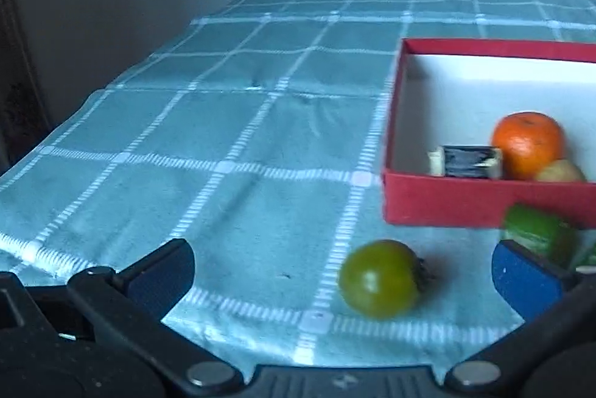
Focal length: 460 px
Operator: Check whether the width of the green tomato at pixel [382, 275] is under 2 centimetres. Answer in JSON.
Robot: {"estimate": false}
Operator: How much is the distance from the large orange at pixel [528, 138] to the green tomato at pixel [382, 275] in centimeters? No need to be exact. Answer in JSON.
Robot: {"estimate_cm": 12}
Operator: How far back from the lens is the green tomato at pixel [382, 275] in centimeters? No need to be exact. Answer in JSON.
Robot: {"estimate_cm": 17}
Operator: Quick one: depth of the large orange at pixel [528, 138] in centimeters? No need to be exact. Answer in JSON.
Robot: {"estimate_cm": 23}
